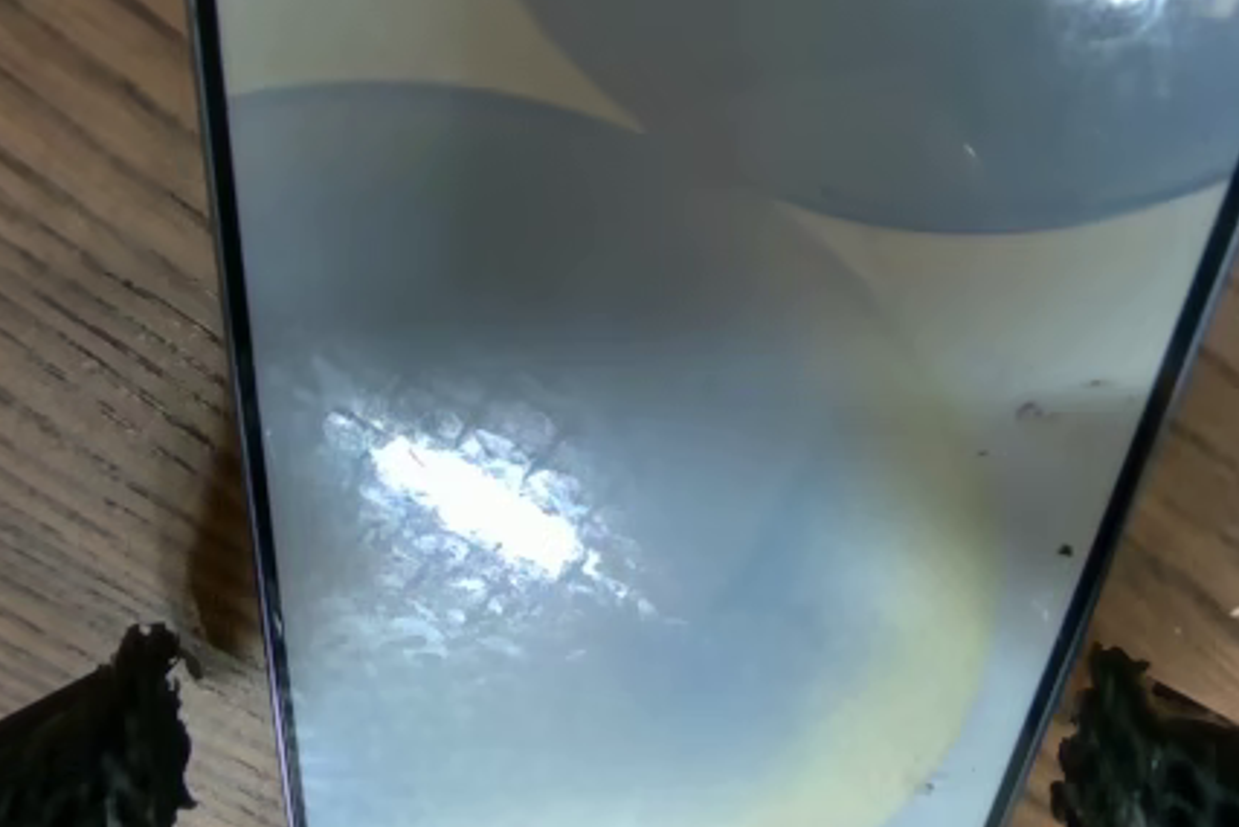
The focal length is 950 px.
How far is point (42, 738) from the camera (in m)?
0.075
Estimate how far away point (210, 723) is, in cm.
10.6
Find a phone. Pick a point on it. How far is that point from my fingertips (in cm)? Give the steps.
Where the fingertips would meet: at (628, 713), depth ≈ 9.5 cm
Phone: at (741, 158), depth ≈ 6.8 cm
Ahead = object depth - fingertip depth = 6.8 - 9.5 = -2.7 cm
Right of the fingertips ≈ 0.8 cm
Down from the fingertips ≈ -5.0 cm
Total distance = sqrt(ahead^2 + right^2 + down^2) = sqrt((-2.7)^2 + 0.8^2 + (-5.0)^2) = 5.7 cm
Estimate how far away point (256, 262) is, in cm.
7.3
